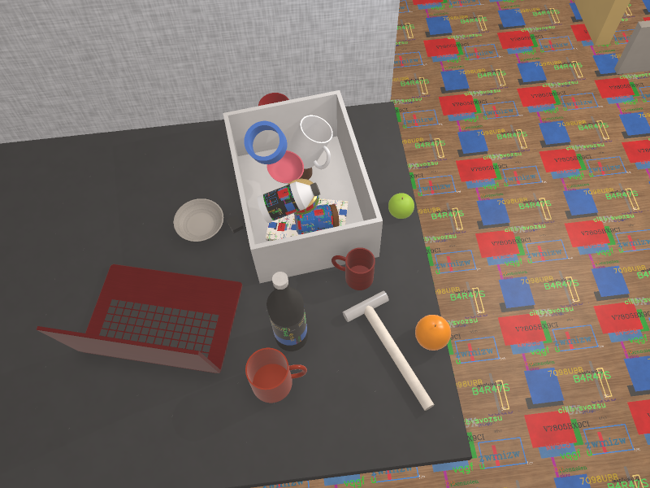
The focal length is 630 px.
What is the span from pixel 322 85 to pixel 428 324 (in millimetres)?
803

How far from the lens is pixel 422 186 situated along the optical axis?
2.642 m

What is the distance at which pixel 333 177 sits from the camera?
5.458ft

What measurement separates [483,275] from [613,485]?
0.835 metres

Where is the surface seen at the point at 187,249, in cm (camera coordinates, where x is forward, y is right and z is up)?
(157.3, -34.5, -1.3)

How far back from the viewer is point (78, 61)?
5.364 ft

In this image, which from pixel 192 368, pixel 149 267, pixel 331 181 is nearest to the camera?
pixel 192 368

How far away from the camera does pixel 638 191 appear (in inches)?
102.42

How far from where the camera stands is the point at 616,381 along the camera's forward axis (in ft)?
7.275

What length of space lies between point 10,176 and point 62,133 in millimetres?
234

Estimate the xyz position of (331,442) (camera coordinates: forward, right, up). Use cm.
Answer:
(133.5, 1.3, -42.1)

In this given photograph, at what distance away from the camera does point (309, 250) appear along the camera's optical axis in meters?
1.440

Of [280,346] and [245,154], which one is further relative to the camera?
[245,154]

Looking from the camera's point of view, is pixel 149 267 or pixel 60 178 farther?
pixel 60 178

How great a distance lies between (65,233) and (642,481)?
6.356ft

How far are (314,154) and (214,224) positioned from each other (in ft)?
1.010

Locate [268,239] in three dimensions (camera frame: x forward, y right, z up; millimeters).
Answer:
(1570, -141, 11)

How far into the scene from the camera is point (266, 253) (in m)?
1.402

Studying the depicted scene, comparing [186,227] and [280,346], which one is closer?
[280,346]

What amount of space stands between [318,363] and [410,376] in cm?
20.8

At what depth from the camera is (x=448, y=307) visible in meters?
2.373

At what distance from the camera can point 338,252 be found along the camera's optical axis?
147.9 cm

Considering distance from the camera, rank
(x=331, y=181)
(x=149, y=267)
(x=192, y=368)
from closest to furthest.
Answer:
(x=192, y=368), (x=149, y=267), (x=331, y=181)
